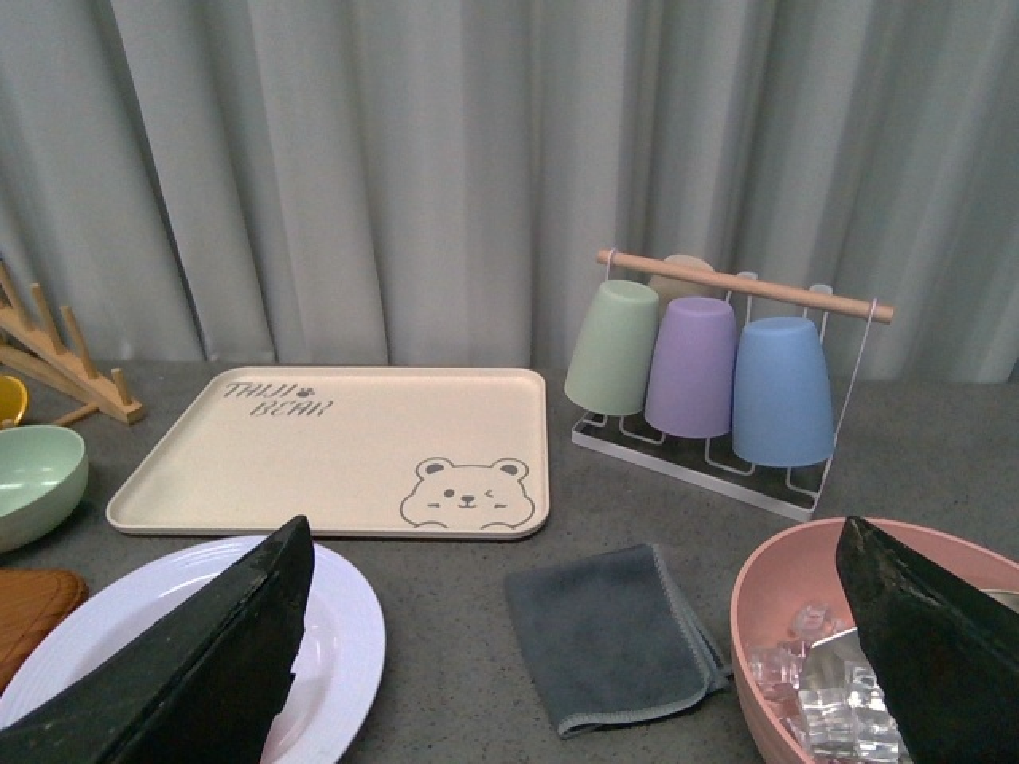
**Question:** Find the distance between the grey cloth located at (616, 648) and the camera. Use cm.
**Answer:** I'd say 41.9 centimeters.

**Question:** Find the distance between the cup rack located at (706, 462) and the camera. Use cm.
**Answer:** I'd say 59.5 centimeters.

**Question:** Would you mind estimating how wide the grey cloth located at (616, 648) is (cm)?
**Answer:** It measures about 12.4 centimeters.

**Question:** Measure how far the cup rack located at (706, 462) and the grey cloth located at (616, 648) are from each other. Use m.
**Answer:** About 0.234 meters apart.

